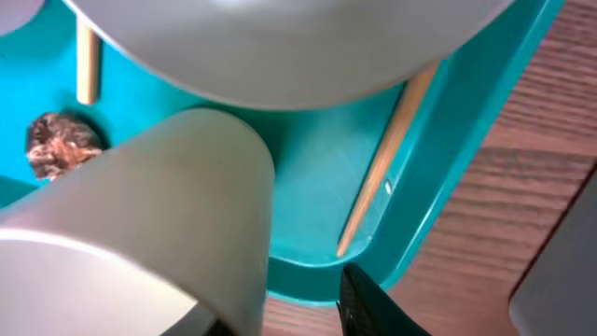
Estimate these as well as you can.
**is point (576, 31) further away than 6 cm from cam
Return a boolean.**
True

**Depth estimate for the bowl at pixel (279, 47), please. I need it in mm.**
94

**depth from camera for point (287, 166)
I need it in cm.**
14.0

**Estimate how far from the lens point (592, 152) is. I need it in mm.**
112

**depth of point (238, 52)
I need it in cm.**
9.0

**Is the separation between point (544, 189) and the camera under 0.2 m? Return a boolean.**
True

